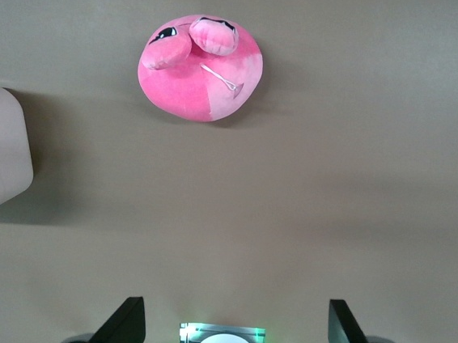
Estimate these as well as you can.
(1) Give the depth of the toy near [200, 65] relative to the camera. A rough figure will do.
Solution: approx. 394 mm
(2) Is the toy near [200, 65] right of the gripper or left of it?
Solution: left
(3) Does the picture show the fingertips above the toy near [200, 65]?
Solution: no
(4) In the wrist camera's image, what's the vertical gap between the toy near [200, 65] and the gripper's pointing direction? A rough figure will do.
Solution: 192 mm up
